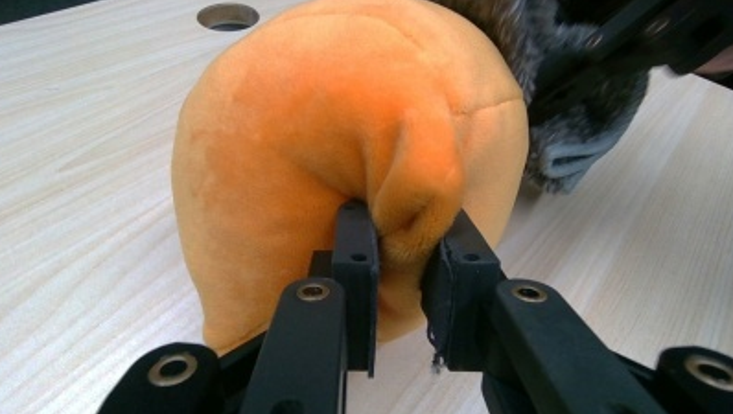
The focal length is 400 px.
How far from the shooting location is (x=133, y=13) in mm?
322

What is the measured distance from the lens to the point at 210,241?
0.343 ft

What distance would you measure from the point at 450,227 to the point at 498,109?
0.161 ft

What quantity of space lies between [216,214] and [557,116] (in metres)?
0.145

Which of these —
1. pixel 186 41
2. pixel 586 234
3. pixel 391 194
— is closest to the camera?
pixel 391 194

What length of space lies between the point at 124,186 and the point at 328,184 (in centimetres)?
16.0

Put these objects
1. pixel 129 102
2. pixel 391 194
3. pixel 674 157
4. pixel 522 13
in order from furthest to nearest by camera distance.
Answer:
1. pixel 674 157
2. pixel 129 102
3. pixel 522 13
4. pixel 391 194

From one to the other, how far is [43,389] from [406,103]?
163 mm

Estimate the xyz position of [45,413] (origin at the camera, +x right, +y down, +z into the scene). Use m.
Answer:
(-0.114, 0.073, 0.138)

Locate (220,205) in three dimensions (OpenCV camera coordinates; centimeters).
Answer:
(-3.7, 0.0, 10.0)

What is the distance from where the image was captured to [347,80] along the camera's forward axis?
0.096m

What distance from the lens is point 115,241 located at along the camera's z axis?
185 mm

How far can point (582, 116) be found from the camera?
17.2 cm

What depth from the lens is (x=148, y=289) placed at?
171mm

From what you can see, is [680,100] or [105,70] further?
[680,100]

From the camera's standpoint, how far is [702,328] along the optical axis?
7.37 inches

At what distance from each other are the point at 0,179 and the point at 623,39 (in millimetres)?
285

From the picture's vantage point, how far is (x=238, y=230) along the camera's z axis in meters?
0.099

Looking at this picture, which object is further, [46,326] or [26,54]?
[26,54]

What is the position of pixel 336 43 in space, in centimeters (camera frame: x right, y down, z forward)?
(-0.8, -4.5, 11.0)

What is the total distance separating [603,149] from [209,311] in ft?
0.558

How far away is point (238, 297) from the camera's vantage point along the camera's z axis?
114 mm
